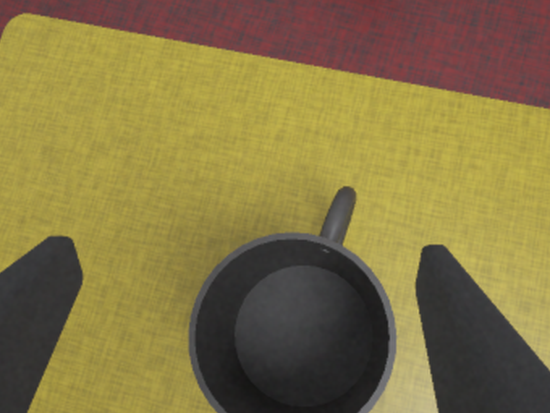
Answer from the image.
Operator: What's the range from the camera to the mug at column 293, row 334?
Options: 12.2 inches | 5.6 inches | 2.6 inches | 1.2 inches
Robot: 12.2 inches
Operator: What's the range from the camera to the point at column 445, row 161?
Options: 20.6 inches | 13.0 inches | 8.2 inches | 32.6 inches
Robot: 13.0 inches
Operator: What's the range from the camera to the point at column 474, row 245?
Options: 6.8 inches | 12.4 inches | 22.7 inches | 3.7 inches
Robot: 12.4 inches
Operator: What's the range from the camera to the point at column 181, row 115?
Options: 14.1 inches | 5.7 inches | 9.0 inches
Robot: 14.1 inches
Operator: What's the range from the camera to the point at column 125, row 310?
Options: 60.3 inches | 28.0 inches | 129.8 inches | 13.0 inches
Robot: 13.0 inches
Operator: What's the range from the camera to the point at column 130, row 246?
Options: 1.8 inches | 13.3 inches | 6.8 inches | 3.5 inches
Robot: 13.3 inches
